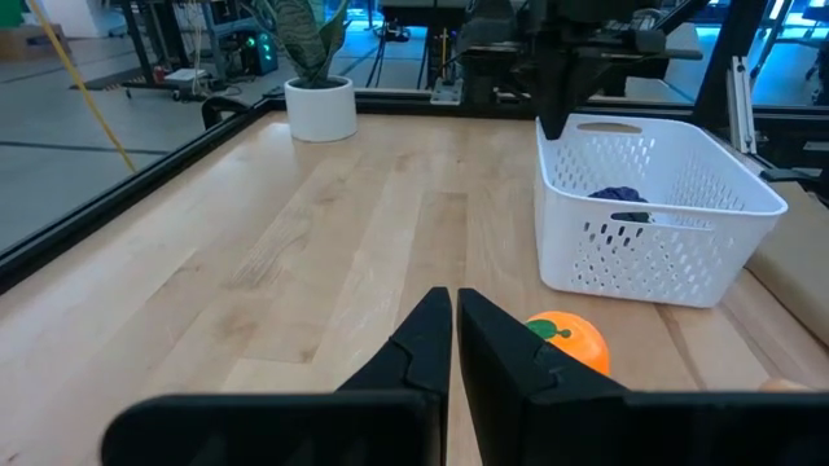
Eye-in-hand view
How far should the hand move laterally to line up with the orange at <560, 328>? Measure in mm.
right 68 mm
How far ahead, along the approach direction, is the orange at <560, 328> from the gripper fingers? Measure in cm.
~10.4 cm
